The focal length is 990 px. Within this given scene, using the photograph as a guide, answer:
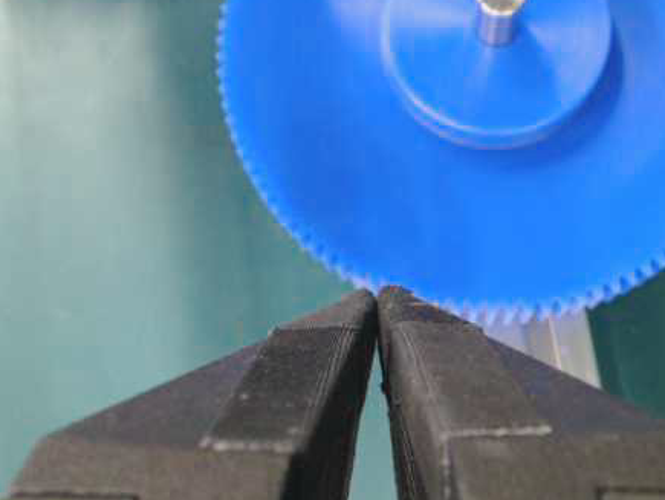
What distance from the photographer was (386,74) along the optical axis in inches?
10.36

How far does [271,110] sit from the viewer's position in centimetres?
26.6

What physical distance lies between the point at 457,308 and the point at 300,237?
0.147 ft

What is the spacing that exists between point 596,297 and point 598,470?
17.9 cm

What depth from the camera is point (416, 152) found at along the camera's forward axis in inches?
10.26

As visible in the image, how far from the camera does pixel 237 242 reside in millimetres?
311

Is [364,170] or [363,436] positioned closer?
[364,170]

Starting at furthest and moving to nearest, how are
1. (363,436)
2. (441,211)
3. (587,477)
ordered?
1. (363,436)
2. (441,211)
3. (587,477)

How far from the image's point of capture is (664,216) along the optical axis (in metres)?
0.25

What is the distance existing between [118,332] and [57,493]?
0.23m

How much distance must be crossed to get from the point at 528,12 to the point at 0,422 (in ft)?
0.64

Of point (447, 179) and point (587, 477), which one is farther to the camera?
point (447, 179)

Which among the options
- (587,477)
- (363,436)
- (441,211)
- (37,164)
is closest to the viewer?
(587,477)

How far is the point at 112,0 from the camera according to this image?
333 mm

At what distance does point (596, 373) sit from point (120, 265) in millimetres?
149

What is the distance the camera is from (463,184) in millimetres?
258

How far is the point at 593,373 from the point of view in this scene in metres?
0.27

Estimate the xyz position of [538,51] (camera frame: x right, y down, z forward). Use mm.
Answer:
(53, -51, 253)

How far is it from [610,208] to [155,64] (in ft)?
0.51

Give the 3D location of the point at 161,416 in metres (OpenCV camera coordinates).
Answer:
(-0.016, 0.016, 0.093)

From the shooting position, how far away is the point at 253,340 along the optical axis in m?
0.30

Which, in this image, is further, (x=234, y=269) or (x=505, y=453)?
(x=234, y=269)

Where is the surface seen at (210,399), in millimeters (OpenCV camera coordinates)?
(-12, 15, 100)
